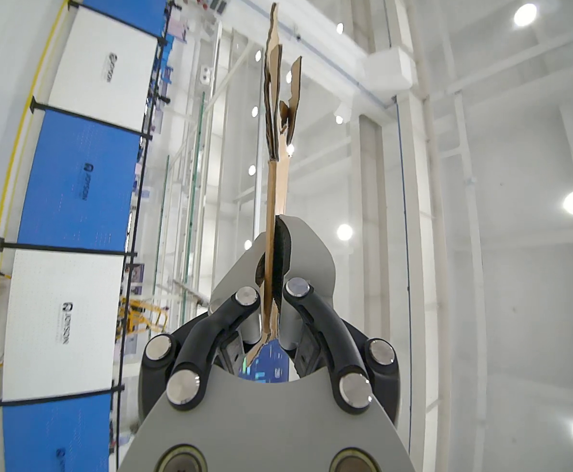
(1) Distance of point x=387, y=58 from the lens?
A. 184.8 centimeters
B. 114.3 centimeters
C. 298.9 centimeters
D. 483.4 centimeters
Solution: C
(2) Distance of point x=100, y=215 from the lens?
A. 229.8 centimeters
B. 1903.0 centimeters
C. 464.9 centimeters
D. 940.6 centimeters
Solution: A
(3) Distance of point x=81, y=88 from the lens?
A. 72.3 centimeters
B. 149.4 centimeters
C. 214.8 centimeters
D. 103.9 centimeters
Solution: C
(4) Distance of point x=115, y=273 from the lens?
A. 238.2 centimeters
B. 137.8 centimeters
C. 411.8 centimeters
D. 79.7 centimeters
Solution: A
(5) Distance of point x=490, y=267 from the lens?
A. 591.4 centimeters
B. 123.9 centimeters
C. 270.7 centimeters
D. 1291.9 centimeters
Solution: C
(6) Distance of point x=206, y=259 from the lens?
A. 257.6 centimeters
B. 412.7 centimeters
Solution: B
